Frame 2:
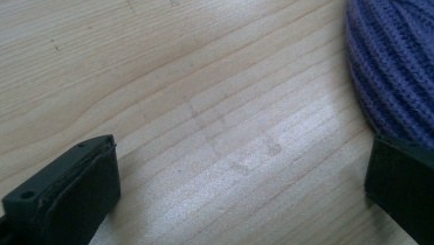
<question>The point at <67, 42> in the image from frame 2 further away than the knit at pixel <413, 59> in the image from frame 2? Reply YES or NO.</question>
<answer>YES.</answer>
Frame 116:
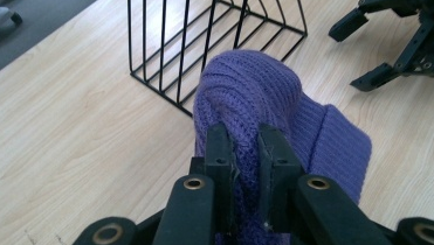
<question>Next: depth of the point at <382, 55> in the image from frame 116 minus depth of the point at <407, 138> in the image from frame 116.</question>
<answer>5.7 cm.</answer>
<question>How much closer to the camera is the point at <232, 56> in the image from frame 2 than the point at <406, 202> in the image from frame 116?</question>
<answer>10.2 cm.</answer>
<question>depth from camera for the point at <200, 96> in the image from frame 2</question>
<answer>11.8 cm.</answer>
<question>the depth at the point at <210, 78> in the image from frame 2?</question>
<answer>12.1 cm.</answer>
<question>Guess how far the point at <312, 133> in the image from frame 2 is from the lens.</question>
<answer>11.2 cm.</answer>
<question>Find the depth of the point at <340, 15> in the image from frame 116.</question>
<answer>36.2 cm.</answer>
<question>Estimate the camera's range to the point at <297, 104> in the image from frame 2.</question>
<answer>11.6 cm.</answer>
